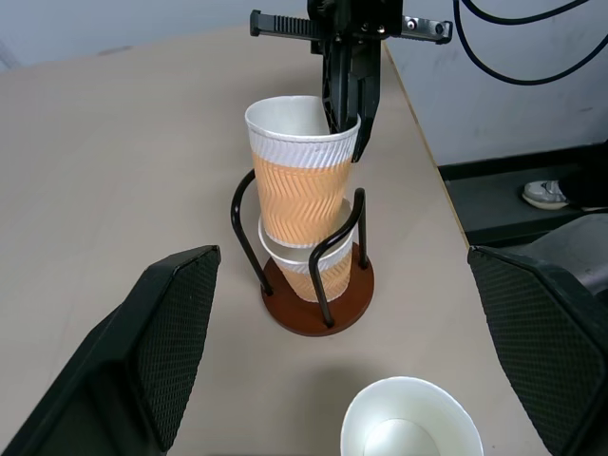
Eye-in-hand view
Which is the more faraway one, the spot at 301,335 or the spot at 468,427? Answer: the spot at 301,335
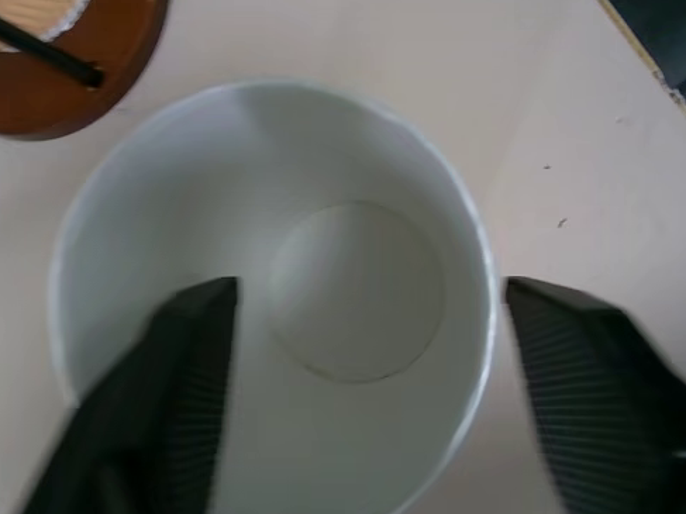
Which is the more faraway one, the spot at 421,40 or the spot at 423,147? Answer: the spot at 421,40
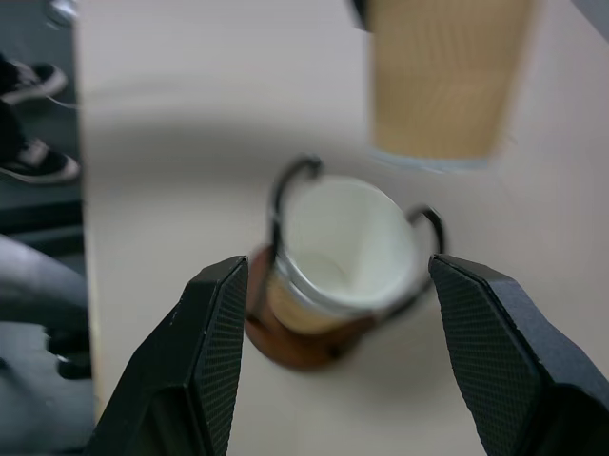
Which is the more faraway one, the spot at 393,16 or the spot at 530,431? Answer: the spot at 393,16
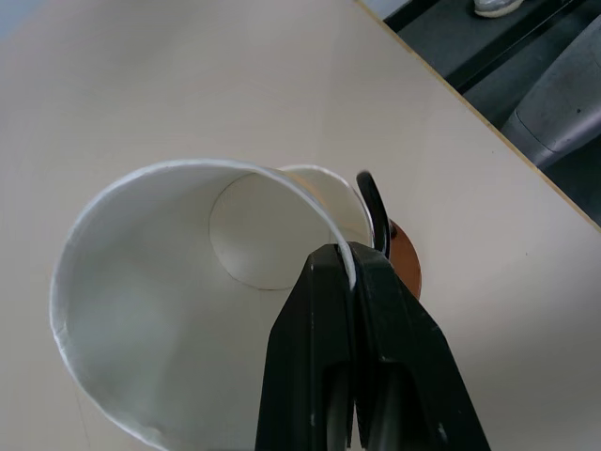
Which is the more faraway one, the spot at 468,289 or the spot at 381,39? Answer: the spot at 381,39
